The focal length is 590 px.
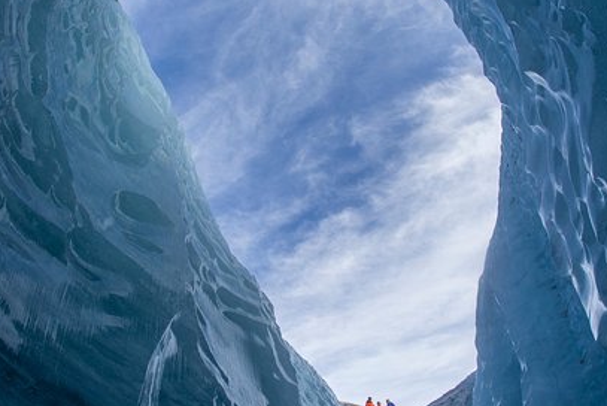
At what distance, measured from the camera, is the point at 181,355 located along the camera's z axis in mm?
7224

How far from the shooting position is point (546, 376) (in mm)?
7515

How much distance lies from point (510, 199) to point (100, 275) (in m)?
5.76

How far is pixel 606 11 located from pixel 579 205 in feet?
6.11

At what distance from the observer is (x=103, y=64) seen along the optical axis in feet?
27.2

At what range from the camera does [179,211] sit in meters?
8.48

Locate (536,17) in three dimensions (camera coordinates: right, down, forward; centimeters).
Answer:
(193, -155, 510)

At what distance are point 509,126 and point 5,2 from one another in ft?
20.6

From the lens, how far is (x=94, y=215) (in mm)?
6794

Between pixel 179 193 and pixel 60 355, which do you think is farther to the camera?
pixel 179 193

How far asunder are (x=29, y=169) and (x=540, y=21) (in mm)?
5004

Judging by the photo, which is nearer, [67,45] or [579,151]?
[579,151]

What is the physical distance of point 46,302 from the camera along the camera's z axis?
5.73 m

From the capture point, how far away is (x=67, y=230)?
20.5 feet

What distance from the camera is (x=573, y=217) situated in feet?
17.9

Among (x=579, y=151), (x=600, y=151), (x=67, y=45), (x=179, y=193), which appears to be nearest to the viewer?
(x=600, y=151)

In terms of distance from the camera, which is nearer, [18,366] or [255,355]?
[18,366]

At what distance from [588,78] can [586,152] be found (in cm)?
62

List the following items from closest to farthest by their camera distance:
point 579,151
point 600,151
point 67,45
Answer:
1. point 600,151
2. point 579,151
3. point 67,45

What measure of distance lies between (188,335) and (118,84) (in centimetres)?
388

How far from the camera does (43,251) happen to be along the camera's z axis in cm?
584

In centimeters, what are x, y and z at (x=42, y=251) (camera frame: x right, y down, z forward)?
(-266, 49, 582)

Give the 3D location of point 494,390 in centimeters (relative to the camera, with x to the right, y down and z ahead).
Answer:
(293, 291, 951)
